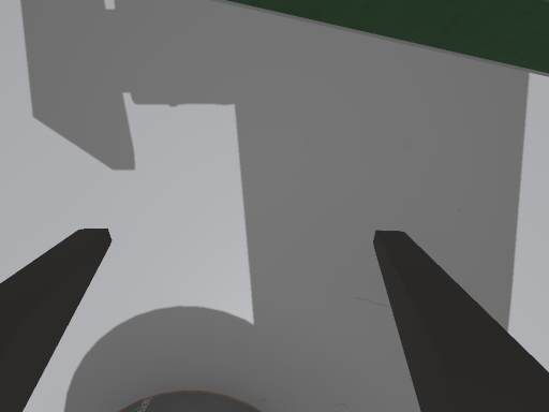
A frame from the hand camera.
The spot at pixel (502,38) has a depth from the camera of 20.9 centimeters.
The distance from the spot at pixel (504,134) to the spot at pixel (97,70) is 13.2 centimeters.
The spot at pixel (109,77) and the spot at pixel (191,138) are 3.2 centimeters apart.
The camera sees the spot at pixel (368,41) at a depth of 10.5 centimeters.
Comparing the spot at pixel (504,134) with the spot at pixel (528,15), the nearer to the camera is the spot at pixel (504,134).
